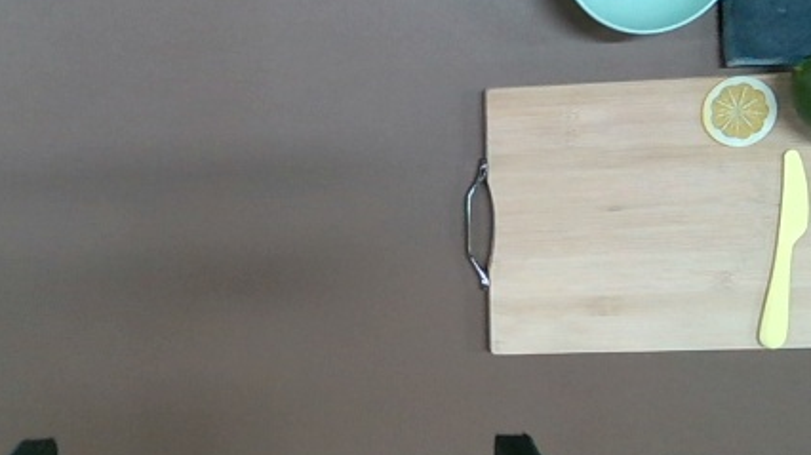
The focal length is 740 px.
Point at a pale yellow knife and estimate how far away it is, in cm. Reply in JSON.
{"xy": [794, 197], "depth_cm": 61.1}
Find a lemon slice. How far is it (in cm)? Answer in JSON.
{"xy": [739, 105], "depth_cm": 60.1}
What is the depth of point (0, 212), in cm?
68.1
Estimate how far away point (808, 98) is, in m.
0.56
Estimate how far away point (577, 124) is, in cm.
61.7
